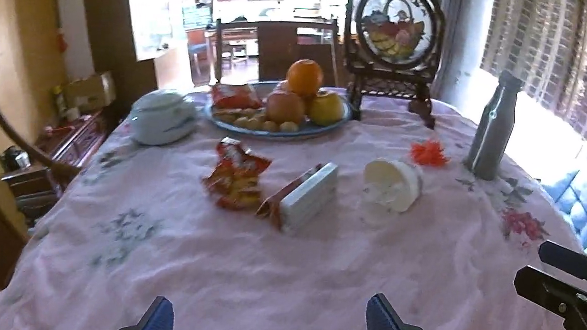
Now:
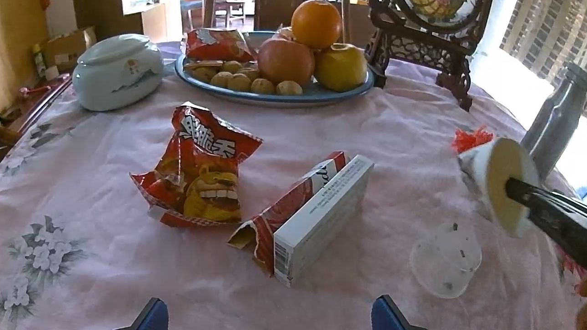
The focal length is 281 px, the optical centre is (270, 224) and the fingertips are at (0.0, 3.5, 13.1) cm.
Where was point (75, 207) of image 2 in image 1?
[151, 202]
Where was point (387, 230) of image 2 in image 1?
[356, 213]
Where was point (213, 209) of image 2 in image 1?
[246, 197]
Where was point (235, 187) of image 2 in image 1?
[258, 185]
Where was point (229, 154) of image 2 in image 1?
[253, 168]
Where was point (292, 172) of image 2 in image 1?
[291, 178]
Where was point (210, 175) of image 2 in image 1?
[243, 179]
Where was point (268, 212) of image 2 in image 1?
[277, 193]
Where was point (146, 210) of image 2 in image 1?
[204, 200]
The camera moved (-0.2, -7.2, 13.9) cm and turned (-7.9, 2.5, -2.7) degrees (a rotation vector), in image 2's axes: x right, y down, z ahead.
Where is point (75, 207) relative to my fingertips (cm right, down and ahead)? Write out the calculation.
Same point in image 1: (151, 202)
Lens distortion: too large to triangulate
Depth by eye ≈ 20.7 cm
Right of the camera ≈ -17.5 cm
Down from the camera ≈ -1.5 cm
Offset = (right, down, depth) - fingertips = (-17.5, -1.5, 20.7) - (0.0, 3.5, 13.1) = (-17.5, -5.0, 7.6) cm
If I closed now, would that point be between the fingertips? no
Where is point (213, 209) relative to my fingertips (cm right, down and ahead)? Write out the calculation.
Same point in image 1: (246, 197)
Lens distortion: small
Without the rotation = (246, 197) rotated by (7.9, -2.5, 2.7) degrees = (235, 155)
Disparity in y = 155 - 209 = -54 px
Pixels from centre = 155 - 224 = -69 px
Depth = (focal length · move down - pixels from centre · move ahead) / disparity = (281 · (-7.2) - (-69) · 13.9) / (-54) = (-2023.2 - (-959.1)) / (-54) = -1064.1 / (-54) = 19.7 cm
Right of the camera = (x - centre x) · depth / focal length = (213 - 270) · 19.7 / 281 = -4.0 cm
Down from the camera = (y - centre y) · depth / focal length = (209 - 224) · 19.7 / 281 = -1.1 cm
Offset = (right, down, depth) - fingertips = (-4.0, -1.1, 19.7) - (0.0, 3.5, 13.1) = (-4.0, -4.6, 6.6) cm
If I closed now, would that point be between the fingertips? no
